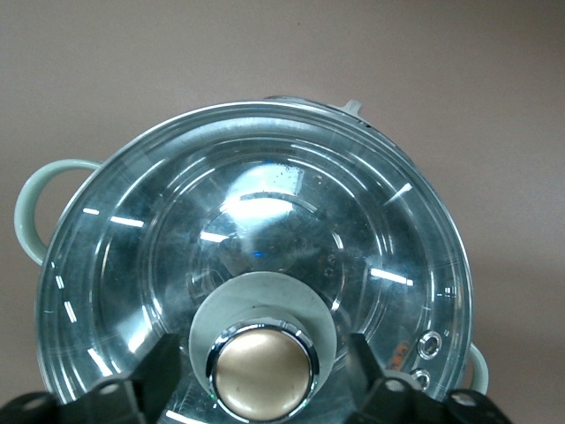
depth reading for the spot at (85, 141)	312 millimeters
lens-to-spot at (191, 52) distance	309 millimeters
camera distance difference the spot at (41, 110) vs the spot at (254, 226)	89 millimeters
